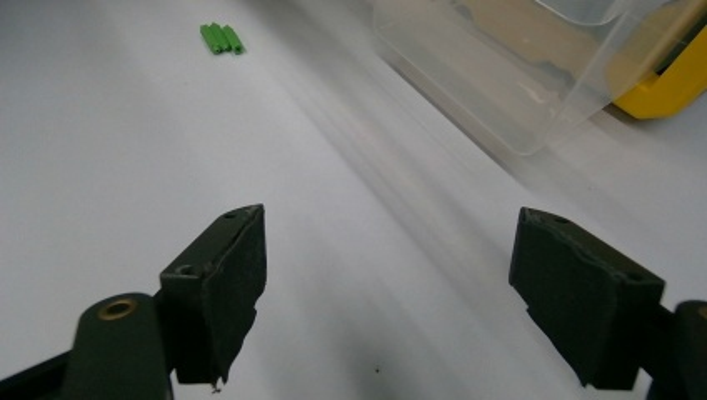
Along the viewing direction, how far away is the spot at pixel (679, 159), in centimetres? About 19.1 cm.
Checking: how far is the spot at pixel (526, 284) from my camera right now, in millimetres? Depth: 95 mm.
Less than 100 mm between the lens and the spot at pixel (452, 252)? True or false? False.
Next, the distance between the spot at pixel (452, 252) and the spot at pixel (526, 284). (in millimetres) About 63 mm, straight-line.
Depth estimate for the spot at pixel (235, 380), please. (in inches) 5.1 in.
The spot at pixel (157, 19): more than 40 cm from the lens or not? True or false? False.
